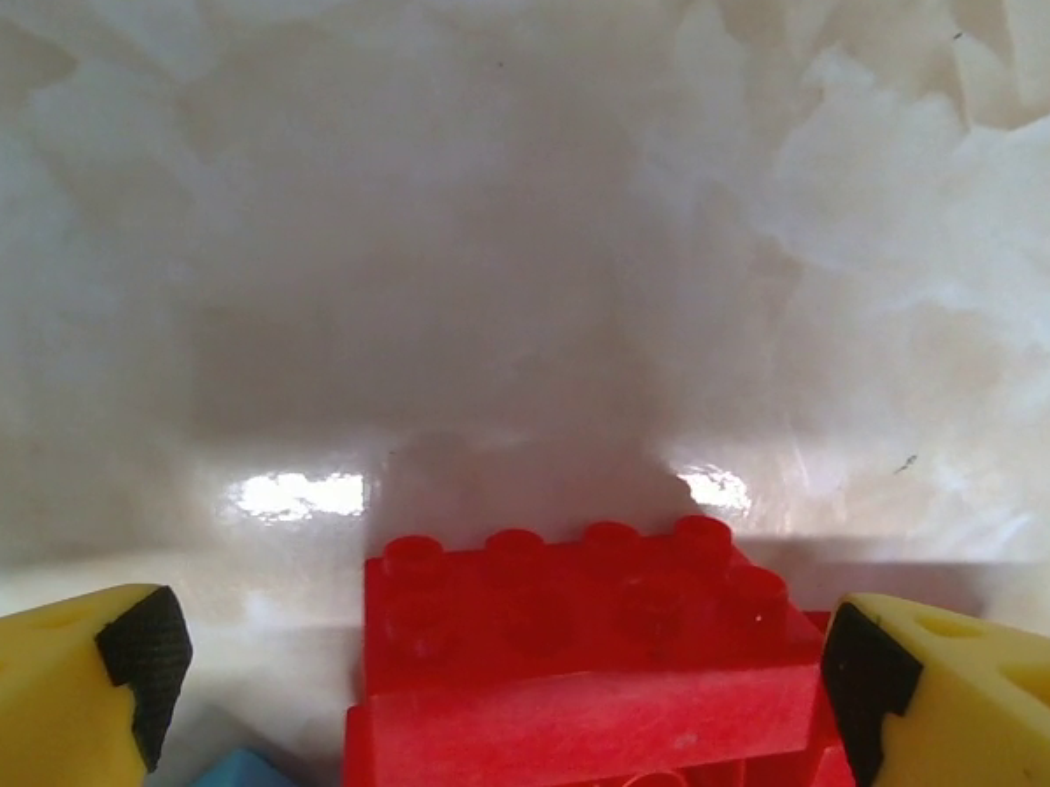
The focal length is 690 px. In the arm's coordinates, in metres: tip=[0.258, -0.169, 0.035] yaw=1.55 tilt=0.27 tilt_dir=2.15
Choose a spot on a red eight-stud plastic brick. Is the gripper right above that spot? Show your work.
Red eight-stud plastic brick: pixel (619, 656)
Where the gripper would land: (502, 623)
Error right in the picture ≈ 0.014 m
Error up in the picture ≈ -0.002 m
Picture right, in the arm's axes = (cos(yaw), sin(yaw)) = (cos(1.55), sin(1.55)) = (0.021, 1.000)
Picture up, in the arm's axes = (-sin(yaw), cos(yaw)) = (-1.000, 0.021)
Move = error right × picture right + error up × picture up = 0.014 × (0.021, 1.000) + (-0.002) × (-1.000, 0.021) = (0.002, 0.014) m
New position = tip + move = (0.258, -0.169) + (0.002, 0.014) = (0.260, -0.155) m
Distance to move = √(0.002² + 0.014²) = 0.014 m
Lined up (within 0.02 m)? 0.014 < 0.02, so yes
